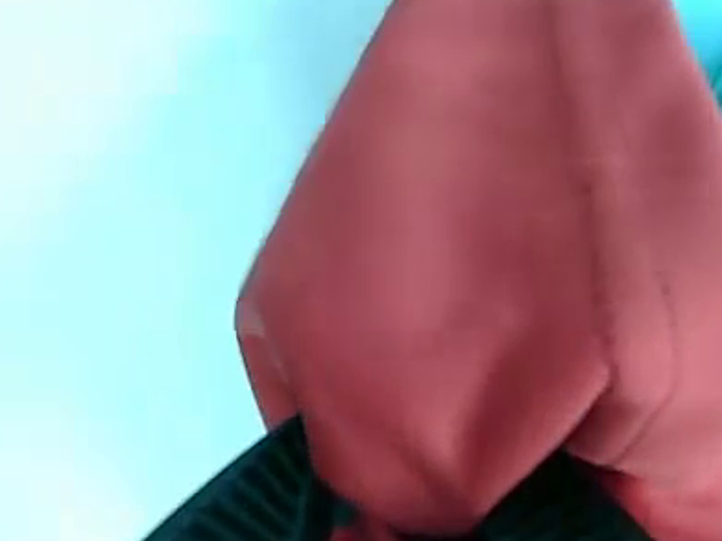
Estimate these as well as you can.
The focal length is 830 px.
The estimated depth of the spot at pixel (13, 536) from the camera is 270 mm.
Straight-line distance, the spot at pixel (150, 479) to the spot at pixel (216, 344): 47 mm.
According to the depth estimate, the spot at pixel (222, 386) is 257 mm from the camera.
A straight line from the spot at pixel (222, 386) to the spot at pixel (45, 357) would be 57 mm long.
